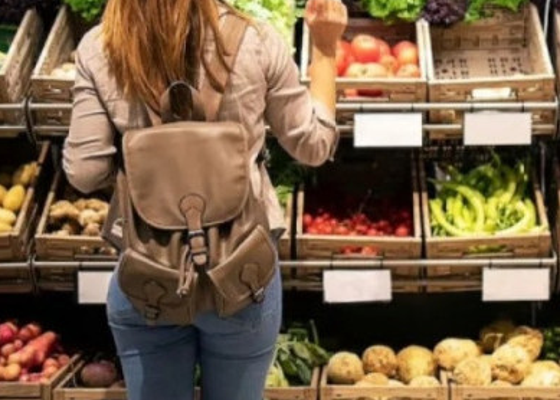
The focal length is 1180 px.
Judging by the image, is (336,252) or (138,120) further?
(336,252)

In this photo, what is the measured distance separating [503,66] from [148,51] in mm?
1812

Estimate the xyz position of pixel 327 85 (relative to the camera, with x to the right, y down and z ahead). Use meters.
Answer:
(0.11, -0.26, 2.69)

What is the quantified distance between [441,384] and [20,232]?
136cm

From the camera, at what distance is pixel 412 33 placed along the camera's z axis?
13.0ft

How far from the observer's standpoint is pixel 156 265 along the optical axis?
2488 millimetres

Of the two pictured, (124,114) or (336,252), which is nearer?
(124,114)

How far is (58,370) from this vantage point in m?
3.68

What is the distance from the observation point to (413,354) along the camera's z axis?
12.2ft

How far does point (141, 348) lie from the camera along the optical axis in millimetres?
2674

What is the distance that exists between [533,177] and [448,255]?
18.7 inches

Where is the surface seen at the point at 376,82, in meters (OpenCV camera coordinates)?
(0.29, -0.35, 3.51)

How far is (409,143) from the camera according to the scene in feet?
11.5

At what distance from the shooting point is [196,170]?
246 cm

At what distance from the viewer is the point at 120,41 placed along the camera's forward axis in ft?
7.98

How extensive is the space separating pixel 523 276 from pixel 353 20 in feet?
3.46

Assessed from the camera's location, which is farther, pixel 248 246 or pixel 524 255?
pixel 524 255

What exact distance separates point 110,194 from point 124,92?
1.36 meters

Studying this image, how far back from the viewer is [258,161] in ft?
8.75

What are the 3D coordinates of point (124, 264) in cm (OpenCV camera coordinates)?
(-33, 13, 251)

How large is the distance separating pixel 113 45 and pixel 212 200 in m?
0.39
